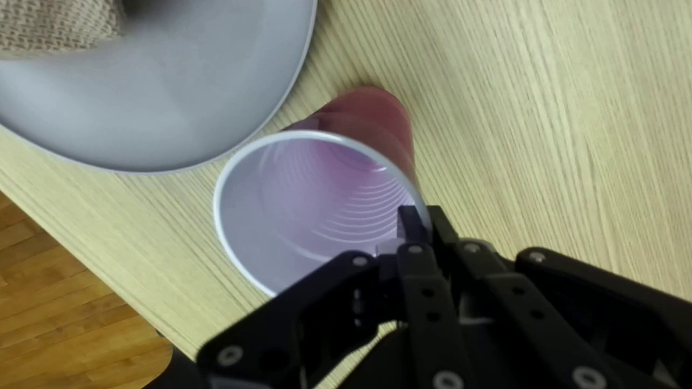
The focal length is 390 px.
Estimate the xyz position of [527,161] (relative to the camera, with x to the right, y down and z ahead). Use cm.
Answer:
(12.8, -2.0, 28.5)

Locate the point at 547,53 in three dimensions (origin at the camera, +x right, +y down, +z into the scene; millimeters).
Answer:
(125, -86, 249)

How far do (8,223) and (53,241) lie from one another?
137mm

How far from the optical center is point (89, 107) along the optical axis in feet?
0.895

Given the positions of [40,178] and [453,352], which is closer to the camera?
[453,352]

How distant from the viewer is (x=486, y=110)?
0.269 m

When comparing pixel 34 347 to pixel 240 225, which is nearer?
pixel 240 225

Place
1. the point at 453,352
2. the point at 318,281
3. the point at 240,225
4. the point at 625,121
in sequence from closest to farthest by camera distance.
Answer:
the point at 453,352 → the point at 318,281 → the point at 240,225 → the point at 625,121

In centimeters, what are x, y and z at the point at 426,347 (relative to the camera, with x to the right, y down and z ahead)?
(1.5, 3.1, 7.8)

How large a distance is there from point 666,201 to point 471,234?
144 mm

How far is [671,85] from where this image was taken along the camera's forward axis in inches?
10.05

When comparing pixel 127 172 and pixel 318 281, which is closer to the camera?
pixel 318 281

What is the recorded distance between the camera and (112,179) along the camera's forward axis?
307 millimetres

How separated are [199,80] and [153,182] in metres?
0.096

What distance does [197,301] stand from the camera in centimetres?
36.7

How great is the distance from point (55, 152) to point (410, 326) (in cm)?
30.2

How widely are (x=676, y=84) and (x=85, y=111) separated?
1.294 feet

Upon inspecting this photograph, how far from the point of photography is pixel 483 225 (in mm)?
313

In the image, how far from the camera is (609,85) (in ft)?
0.842

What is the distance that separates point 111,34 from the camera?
212 mm

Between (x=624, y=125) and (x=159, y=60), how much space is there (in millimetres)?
314

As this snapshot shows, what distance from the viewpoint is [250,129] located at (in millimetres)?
268

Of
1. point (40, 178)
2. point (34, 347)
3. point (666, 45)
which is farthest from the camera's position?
point (34, 347)
